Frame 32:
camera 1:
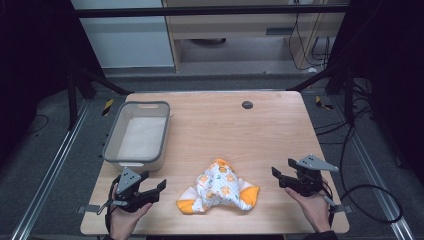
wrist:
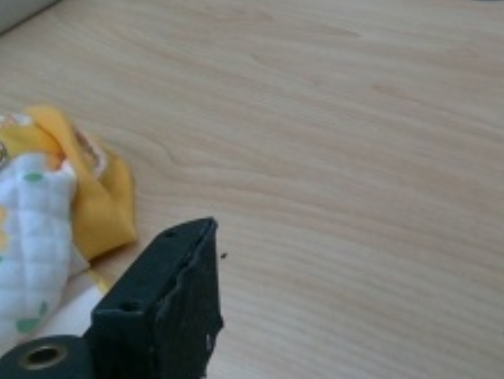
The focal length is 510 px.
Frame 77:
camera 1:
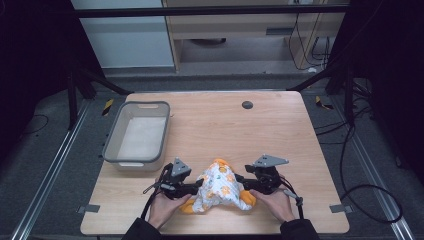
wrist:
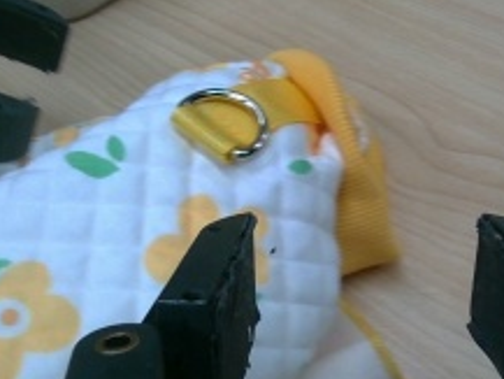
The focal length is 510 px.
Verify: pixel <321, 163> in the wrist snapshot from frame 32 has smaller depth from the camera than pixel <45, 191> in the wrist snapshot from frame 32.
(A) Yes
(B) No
B
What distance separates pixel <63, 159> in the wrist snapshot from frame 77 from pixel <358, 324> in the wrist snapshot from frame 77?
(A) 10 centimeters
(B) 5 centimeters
A
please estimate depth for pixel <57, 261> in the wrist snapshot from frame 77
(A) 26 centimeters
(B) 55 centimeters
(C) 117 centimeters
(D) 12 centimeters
D
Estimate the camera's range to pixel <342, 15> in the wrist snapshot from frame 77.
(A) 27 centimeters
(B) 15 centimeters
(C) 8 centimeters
A
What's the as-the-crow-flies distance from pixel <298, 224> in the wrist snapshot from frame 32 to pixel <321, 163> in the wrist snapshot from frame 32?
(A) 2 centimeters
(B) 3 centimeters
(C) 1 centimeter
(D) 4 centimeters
D
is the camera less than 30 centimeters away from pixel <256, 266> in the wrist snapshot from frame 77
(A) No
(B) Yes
B
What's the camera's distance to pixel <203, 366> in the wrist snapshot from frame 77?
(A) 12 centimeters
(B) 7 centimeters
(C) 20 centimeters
B
